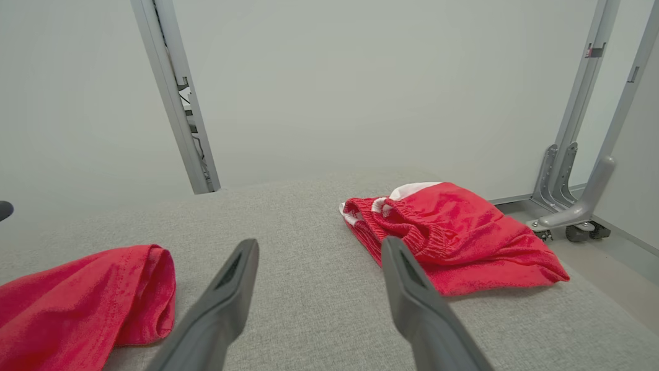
What's the distance from my viewpoint to the surface at (313, 72) (centimetres)? Answer in JSON. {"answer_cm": 70.7}
From the camera, how far is the surface at (408, 221) (centimetres)? Answer in JSON. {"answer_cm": 27.6}
depth check: the surface at (646, 247) beyond the surface at (152, 325)? Answer in JSON. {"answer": true}
